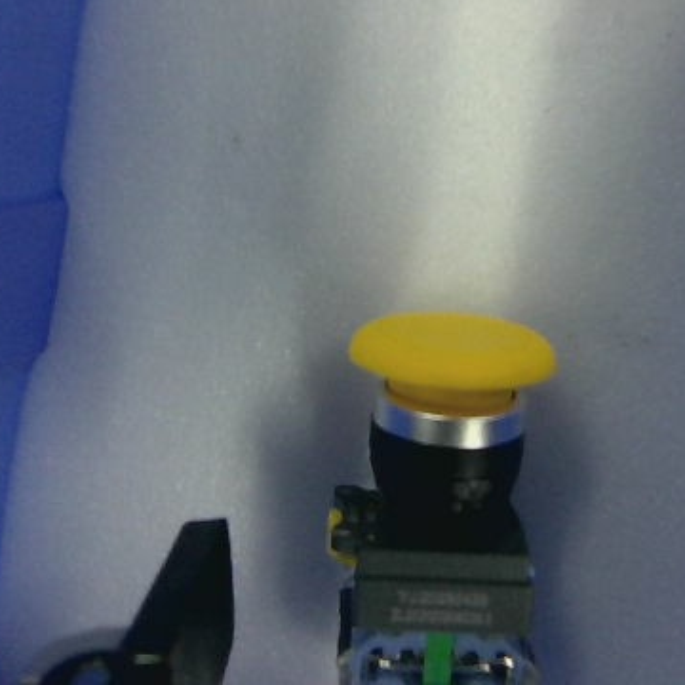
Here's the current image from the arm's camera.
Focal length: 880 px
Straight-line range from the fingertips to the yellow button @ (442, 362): 3.3cm.
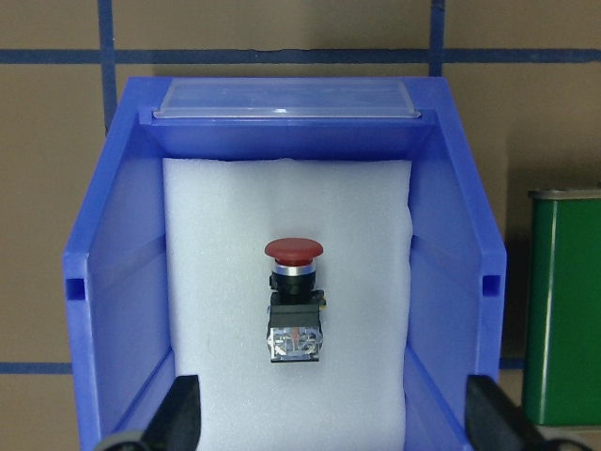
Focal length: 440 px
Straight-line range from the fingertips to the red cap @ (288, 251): 12.0cm.
